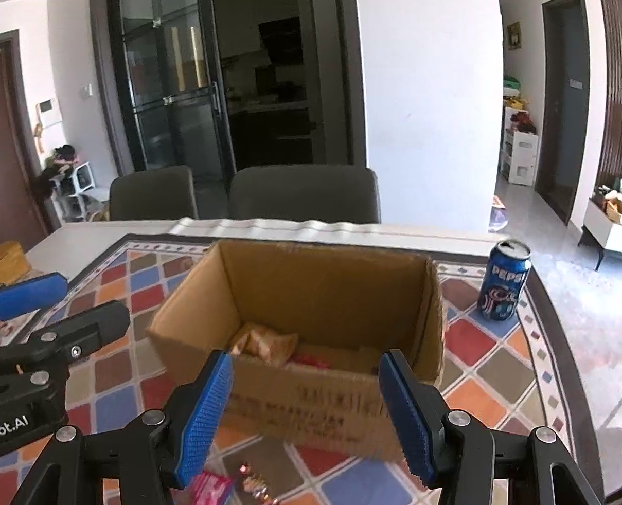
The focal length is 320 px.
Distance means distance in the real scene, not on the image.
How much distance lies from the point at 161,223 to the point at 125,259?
185 millimetres

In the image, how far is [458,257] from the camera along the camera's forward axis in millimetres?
551

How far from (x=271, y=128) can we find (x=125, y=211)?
106.14 inches

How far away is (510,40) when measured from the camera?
2.739 meters

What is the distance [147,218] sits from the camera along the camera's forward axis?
36.58 inches

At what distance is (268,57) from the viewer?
3.049 meters

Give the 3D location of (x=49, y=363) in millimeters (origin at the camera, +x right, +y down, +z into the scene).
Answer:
(-93, 38, 79)

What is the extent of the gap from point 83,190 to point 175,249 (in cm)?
170.5

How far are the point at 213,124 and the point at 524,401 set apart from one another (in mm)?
1697

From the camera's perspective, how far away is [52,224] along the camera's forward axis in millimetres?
1767

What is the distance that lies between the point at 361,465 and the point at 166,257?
566 mm

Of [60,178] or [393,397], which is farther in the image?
[60,178]

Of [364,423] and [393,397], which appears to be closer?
[393,397]

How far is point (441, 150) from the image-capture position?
4.055 ft

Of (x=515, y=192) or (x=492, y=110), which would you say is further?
(x=515, y=192)

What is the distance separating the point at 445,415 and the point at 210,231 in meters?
0.710

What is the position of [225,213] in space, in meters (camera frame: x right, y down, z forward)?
(-0.515, -0.240, 1.854)

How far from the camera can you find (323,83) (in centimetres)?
139.9

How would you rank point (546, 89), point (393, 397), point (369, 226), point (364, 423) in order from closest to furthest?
point (393, 397) < point (364, 423) < point (369, 226) < point (546, 89)

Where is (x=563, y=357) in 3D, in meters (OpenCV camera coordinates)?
(0.348, 0.137, 0.315)

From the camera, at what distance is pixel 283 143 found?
3373mm

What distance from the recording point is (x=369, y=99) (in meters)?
1.198

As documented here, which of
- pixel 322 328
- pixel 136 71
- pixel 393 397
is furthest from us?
pixel 136 71
